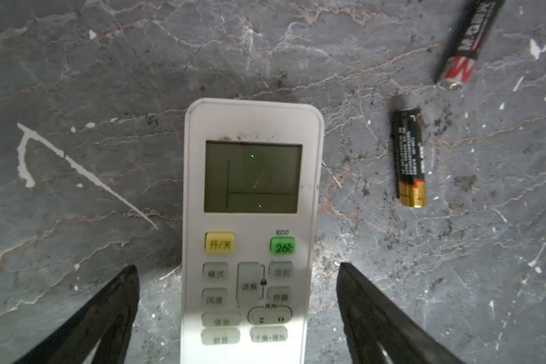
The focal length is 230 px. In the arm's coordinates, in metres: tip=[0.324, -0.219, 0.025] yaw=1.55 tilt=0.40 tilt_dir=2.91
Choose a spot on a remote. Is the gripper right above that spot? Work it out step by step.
Remote: at (252, 225)
Going straight down, the gripper lands at: (237, 280)
Offset right in the picture ≈ 0.006 m
Offset up in the picture ≈ 0.022 m
Picture right, in the arm's axes = (cos(yaw), sin(yaw)) = (cos(1.55), sin(1.55)) = (0.021, 1.000)
Picture up, in the arm's axes = (-sin(yaw), cos(yaw)) = (-1.000, 0.021)
Move = offset right · picture right + offset up · picture up = 0.006 · (0.021, 1.000) + 0.022 · (-1.000, 0.021) = (-0.022, 0.006) m
Goal = tip + move = (0.324, -0.219) + (-0.022, 0.006) = (0.302, -0.213) m
Distance to move = √((-0.022)² + 0.006²) = 0.023 m
Lined up (within 0.02 m)? 0.023 ≥ 0.02, so no
